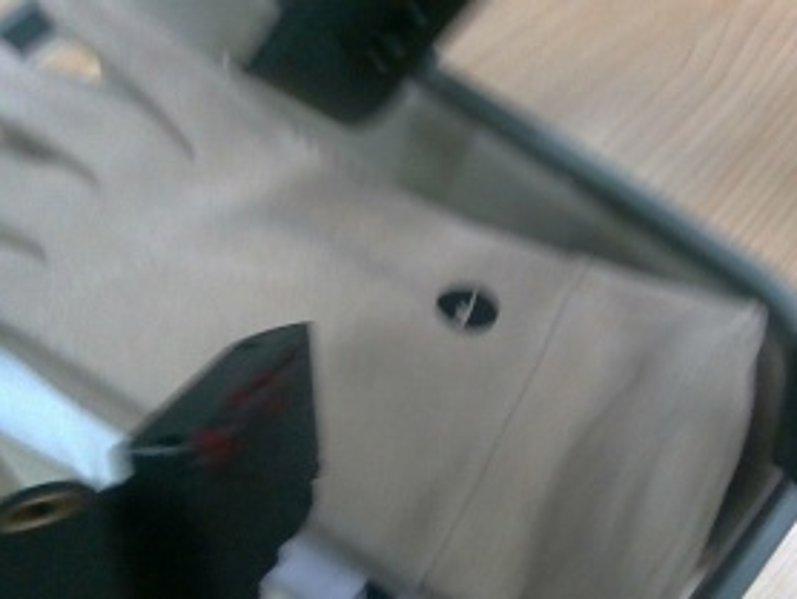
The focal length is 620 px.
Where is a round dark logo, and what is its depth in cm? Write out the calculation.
Pixel: (465, 305)
Edges: (440, 308), (497, 308)
Size in pixels = 497 − 440 = 57 px
Physical size ≈ 1.4 cm
Depth = focal length × physical size / size in pixels = 620 × 1.4 / 57 = 15.2 cm
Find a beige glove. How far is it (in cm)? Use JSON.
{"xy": [534, 379], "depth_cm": 13.9}
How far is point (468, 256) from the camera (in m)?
0.156
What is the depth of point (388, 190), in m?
0.164
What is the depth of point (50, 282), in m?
0.124
